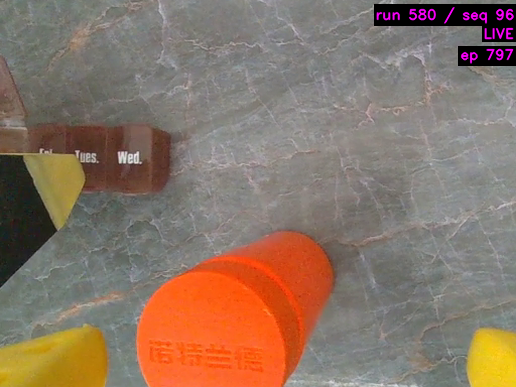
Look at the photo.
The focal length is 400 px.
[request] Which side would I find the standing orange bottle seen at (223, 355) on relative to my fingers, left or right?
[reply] Left.
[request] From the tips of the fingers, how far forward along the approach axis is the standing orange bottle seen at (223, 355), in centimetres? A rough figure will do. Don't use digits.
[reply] Two centimetres.
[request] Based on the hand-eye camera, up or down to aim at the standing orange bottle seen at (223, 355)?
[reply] Down.
